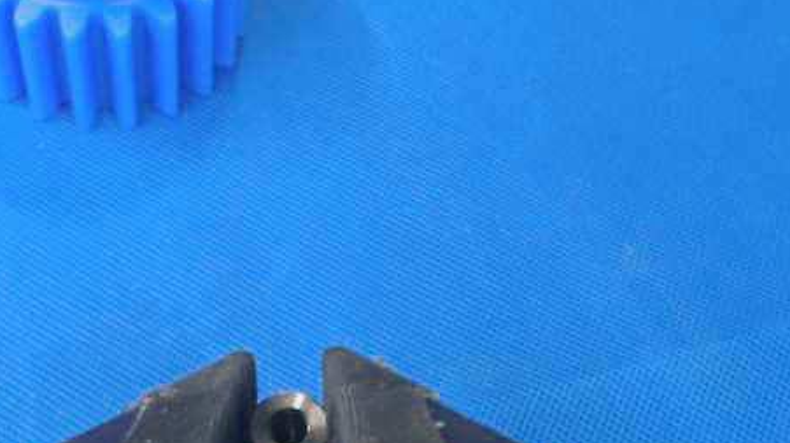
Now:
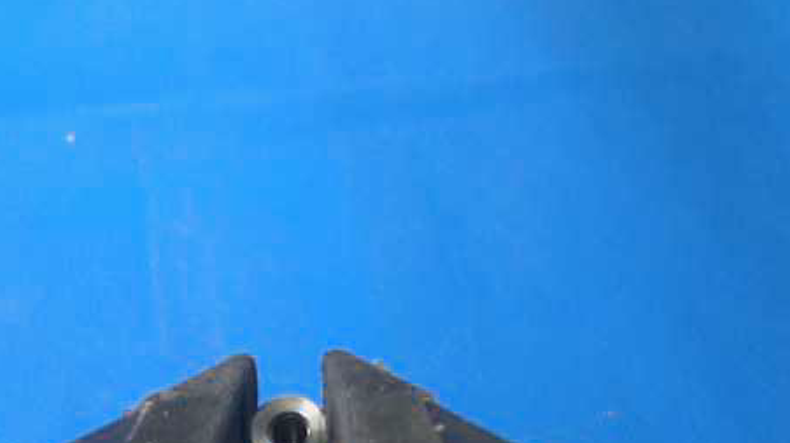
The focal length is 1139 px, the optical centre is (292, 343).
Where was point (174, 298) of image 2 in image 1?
out of view
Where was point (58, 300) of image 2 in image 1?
out of view
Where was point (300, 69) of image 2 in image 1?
out of view
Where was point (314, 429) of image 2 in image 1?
moved
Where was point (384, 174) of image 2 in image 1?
out of view
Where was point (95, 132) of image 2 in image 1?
out of view
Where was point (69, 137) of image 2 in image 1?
out of view
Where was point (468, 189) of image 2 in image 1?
out of view
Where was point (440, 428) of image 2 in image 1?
on the gripper
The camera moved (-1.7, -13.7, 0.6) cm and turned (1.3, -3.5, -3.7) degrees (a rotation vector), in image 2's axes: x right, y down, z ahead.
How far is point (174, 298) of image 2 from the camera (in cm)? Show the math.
Same point in image 1: out of view, so can't triangulate
Estimated depth: about 30.5 cm
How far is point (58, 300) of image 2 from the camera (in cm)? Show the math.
Same point in image 1: out of view, so can't triangulate
Estimated depth: about 30.3 cm
